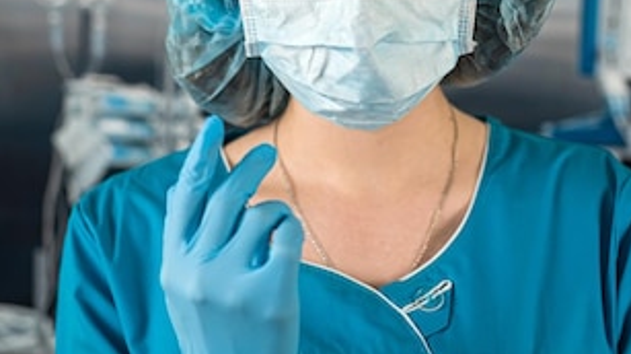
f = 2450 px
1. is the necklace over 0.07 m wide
Yes
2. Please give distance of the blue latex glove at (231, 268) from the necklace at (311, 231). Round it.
0.2 m
